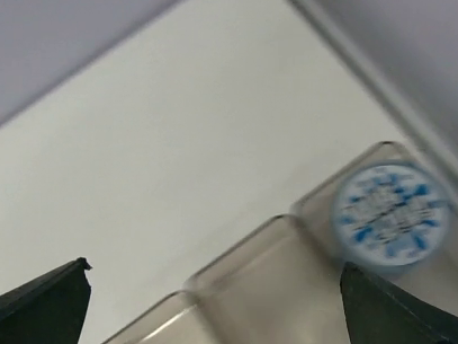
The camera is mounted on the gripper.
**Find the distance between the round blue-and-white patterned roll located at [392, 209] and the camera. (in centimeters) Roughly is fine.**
25

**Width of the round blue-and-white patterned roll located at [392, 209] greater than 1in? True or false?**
True

